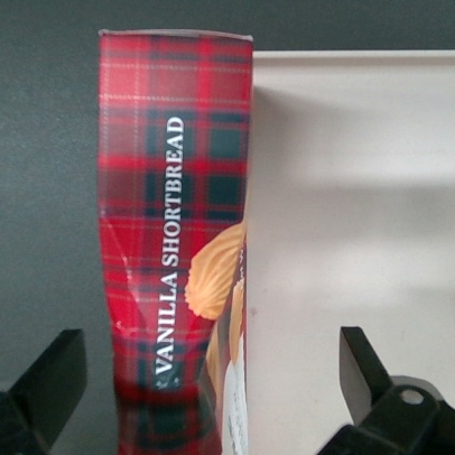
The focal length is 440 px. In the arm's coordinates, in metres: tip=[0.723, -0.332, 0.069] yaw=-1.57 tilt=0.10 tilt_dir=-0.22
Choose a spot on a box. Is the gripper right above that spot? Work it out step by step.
Box: at (174, 242)
Where the gripper would land: (209, 331)
Error right in the image ≈ -0.007 m
Error up in the image ≈ 0.043 m
Image right, in the arm's axes = (cos(yaw), sin(yaw)) = (cos(-1.57), sin(-1.57)) = (0.001, -1.000)
Image up, in the arm's axes = (-sin(yaw), cos(yaw)) = (1.000, 0.001)
Move = error right × image right + error up × image up = -0.007 × (0.001, -1.000) + 0.043 × (1.000, 0.001) = (0.043, 0.007) m
Target = tip + move = (0.723, -0.332) + (0.043, 0.007) = (0.766, -0.325) m
Distance to move = √(0.043² + 0.007²) = 0.044 m
Lined up (within 0.02 m)? 0.044 ≥ 0.02, so no
